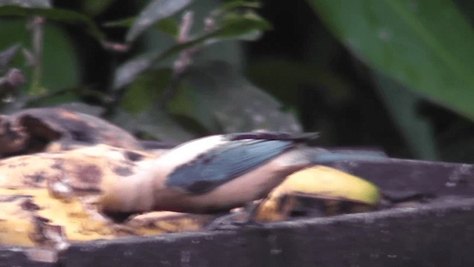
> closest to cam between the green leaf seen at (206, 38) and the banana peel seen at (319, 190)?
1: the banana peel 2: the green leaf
1
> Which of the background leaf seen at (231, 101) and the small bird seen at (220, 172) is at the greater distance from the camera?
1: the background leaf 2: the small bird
1
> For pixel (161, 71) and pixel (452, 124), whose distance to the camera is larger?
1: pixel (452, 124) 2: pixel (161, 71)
1
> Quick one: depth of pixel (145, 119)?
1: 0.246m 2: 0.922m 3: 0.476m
2
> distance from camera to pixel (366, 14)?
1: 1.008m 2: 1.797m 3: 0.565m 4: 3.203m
1
